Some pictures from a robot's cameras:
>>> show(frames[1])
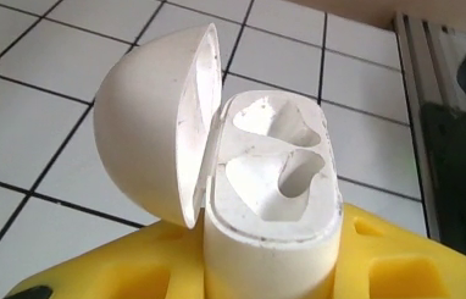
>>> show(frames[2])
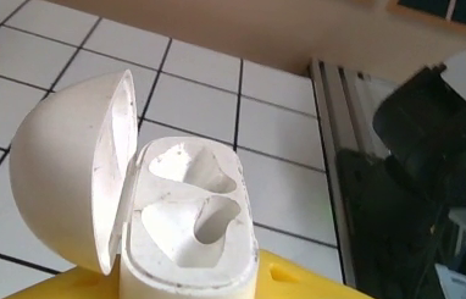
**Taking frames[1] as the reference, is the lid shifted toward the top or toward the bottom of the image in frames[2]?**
toward the bottom

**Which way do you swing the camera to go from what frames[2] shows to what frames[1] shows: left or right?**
left

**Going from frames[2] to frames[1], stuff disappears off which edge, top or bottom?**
top

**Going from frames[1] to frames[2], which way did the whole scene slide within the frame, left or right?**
left

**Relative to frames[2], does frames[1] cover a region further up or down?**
down

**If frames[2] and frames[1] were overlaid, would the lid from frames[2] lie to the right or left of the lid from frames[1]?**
left

